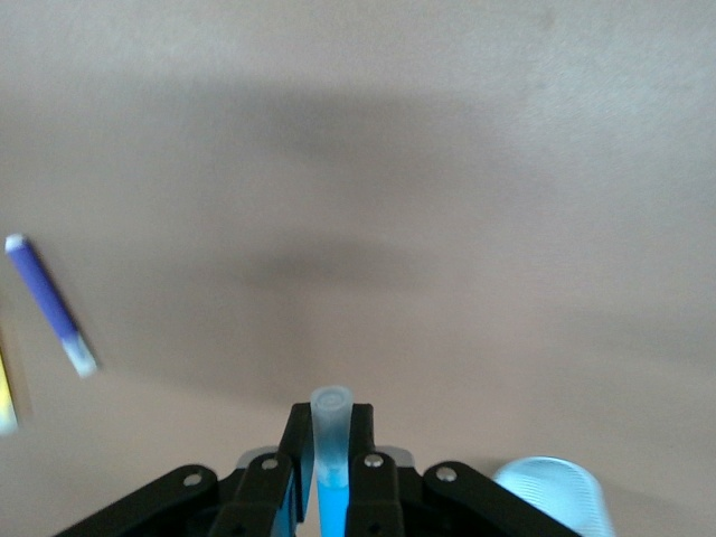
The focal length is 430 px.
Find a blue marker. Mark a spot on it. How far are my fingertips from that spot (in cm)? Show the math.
Where the fingertips would meet: at (332, 427), depth ≈ 16.4 cm
Blue marker: at (18, 248), depth ≈ 36.3 cm
Forward = object depth - fingertip depth = 36.3 - 16.4 = 19.9 cm
Right of the fingertips ≈ -27.9 cm
Down from the fingertips ≈ -7.8 cm
Total distance = sqrt(forward^2 + right^2 + down^2) = sqrt(19.9^2 + (-27.9)^2 + (-7.8)^2) = 35.1 cm
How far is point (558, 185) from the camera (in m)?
0.268
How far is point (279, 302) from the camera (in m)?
0.341
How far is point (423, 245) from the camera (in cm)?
30.0
